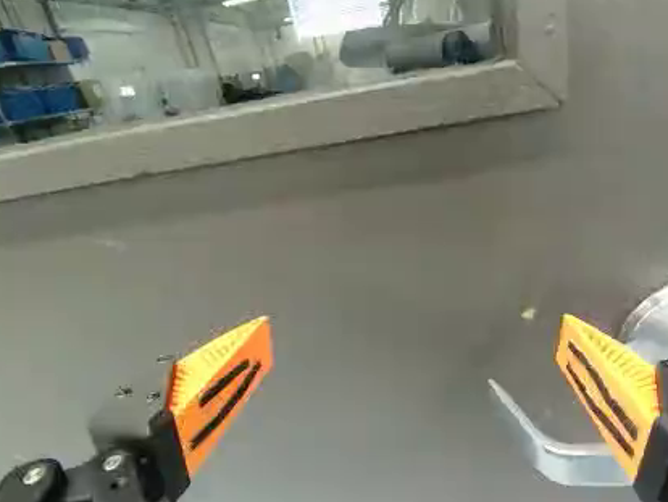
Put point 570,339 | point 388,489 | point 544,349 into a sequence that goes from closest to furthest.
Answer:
point 570,339 < point 544,349 < point 388,489

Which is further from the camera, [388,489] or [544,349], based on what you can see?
[388,489]

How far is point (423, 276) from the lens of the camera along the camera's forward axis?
201 mm

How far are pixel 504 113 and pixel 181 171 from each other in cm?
15.6

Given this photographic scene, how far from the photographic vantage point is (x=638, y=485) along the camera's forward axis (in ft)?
0.351

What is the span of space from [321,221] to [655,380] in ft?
0.507

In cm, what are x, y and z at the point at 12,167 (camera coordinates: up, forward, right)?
(4.2, 21.7, -15.6)

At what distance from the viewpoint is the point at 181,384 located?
0.467 ft

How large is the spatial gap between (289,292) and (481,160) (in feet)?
0.408

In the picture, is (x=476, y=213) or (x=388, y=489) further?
(x=388, y=489)

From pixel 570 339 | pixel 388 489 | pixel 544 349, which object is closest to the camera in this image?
pixel 570 339

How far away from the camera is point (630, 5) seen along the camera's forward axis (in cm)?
13.1

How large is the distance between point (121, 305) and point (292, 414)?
12.0cm

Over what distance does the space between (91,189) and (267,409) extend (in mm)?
160

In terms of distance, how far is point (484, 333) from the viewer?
20.8 cm

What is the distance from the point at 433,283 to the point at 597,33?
136mm

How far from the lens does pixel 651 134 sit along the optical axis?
148 mm

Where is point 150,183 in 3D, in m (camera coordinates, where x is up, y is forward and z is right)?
(0.034, 0.210, -0.089)

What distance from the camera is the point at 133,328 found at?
25.2cm

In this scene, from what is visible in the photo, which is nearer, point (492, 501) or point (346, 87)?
point (346, 87)

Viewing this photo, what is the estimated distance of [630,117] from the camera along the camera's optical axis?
0.147 metres

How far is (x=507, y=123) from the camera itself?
161 millimetres

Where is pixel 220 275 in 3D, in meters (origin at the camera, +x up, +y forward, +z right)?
(-0.013, 0.225, -0.060)
